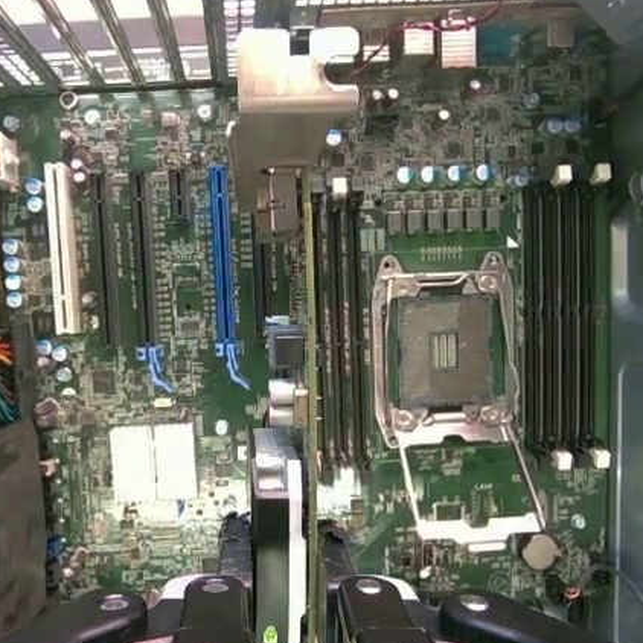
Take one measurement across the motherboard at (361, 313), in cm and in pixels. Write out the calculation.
Physical span ≈ 31.0 cm
Edge pixels: (23, 313), (605, 313)
Span in pixels = 605 − 23 = 582 px
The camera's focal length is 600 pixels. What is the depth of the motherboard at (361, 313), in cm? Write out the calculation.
Distance from the camera = focal length × physical span / span in pixels = 600 × 31.0 / 582 = 32.0 cm
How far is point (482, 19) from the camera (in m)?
0.28
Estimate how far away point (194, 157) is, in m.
0.31
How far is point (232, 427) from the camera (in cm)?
32.3
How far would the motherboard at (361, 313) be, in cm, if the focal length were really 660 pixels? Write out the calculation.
Distance from the camera = focal length × physical span / span in pixels = 660 × 31.0 / 582 = 35.2 cm
